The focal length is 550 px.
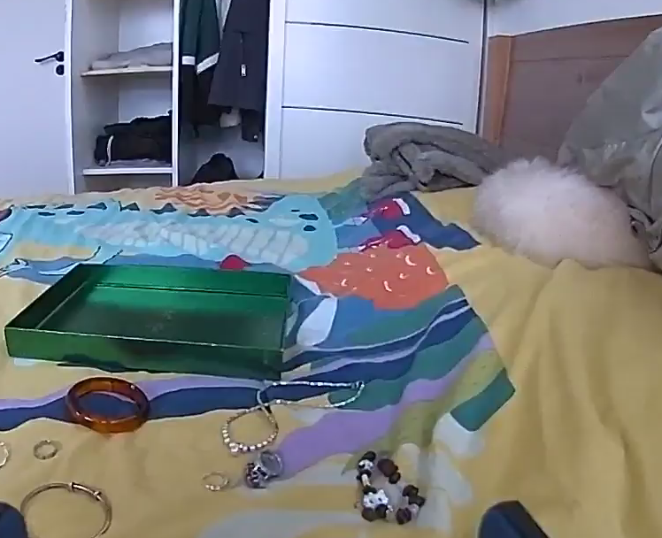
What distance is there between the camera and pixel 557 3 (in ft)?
4.11

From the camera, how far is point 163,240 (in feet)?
2.95

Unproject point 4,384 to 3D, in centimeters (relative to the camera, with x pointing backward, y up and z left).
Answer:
(-45.7, -10.8, 32.0)

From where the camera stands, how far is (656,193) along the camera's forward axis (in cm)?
45.1

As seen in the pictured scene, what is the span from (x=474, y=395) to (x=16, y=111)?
8.358 ft

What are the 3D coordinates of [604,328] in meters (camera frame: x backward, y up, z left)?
(-0.404, -0.041, -0.226)

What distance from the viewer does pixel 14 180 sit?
2.32m

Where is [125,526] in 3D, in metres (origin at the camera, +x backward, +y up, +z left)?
(-0.317, -0.172, 0.137)

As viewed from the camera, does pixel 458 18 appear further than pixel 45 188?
No

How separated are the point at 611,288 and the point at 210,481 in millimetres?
400

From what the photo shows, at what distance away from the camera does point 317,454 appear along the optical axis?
41.0 cm

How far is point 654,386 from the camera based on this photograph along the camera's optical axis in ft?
1.07

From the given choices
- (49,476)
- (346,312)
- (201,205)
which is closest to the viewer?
(49,476)

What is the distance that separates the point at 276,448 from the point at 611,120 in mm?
480

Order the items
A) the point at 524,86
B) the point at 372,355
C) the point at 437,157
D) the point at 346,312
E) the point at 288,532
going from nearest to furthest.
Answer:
the point at 288,532 < the point at 372,355 < the point at 346,312 < the point at 437,157 < the point at 524,86

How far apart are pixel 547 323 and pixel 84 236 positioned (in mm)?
806

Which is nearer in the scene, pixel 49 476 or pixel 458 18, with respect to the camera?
pixel 49 476

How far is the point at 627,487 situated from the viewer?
0.28 meters

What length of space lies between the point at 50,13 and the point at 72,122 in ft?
2.78

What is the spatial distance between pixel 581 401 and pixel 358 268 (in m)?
0.48

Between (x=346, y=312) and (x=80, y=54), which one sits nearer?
(x=346, y=312)

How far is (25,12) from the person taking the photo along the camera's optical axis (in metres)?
2.06

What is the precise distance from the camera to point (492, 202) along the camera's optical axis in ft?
2.34
